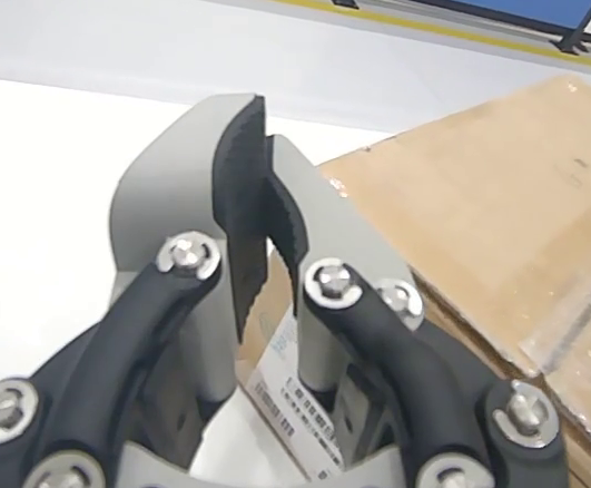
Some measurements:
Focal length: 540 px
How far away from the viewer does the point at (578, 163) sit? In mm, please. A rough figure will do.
306 mm
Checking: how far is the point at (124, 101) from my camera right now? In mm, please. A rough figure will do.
479 mm
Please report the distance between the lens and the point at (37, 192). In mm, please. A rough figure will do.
384 mm
